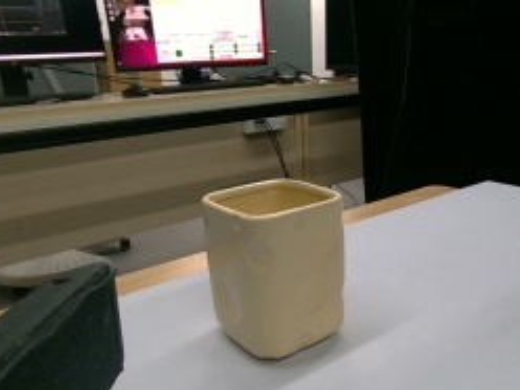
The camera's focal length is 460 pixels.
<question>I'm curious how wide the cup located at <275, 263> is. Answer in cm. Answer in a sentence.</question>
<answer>The cup located at <275, 263> is roughly 9.4 centimetres across.</answer>
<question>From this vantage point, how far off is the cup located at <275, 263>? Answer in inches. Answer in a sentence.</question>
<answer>In this image, the depth of the cup located at <275, 263> is roughly 11.2 inches.</answer>
